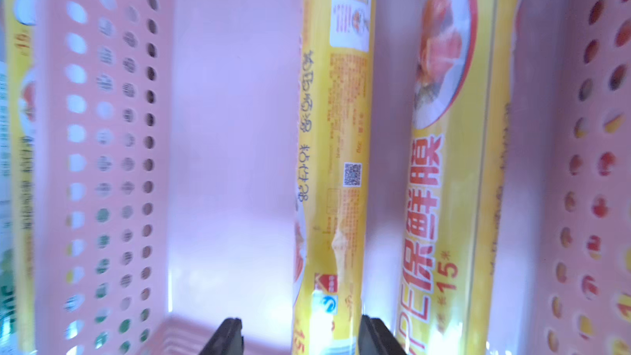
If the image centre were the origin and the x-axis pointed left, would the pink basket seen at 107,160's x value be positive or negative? positive
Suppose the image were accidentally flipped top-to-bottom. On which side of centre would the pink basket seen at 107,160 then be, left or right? left
